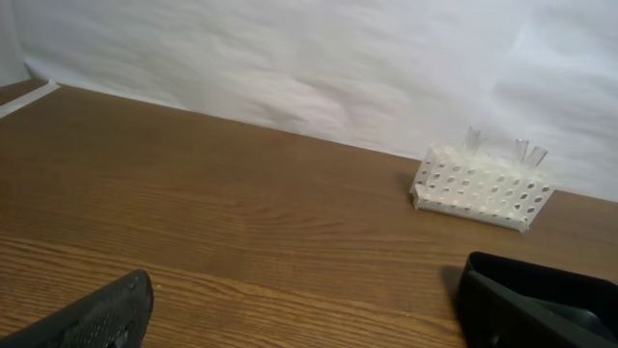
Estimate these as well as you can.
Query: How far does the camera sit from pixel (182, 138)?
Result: 530 mm.
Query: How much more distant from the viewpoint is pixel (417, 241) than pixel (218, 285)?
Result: 116 mm.
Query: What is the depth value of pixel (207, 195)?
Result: 412 mm.
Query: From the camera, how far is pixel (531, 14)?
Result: 505 mm.
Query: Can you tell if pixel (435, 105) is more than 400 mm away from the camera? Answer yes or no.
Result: Yes.
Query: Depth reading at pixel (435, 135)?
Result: 618 mm.
